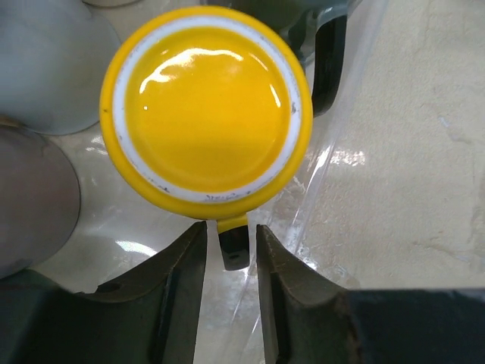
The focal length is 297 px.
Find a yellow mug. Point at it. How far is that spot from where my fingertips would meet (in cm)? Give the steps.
Where the fingertips would meet: at (230, 233), depth ≈ 14.8 cm
Yellow mug: at (206, 106), depth ≈ 11.0 cm
Forward = object depth − fingertip depth = 11.0 − 14.8 = -3.8 cm
Right of the fingertips ≈ -0.7 cm
Down from the fingertips ≈ -5.3 cm
Straight-line distance = √(forward² + right² + down²) = √((-3.8)² + (-0.7)² + (-5.3)²) = 6.6 cm
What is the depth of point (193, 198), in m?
0.108
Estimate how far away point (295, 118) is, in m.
0.111
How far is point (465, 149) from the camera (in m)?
0.210
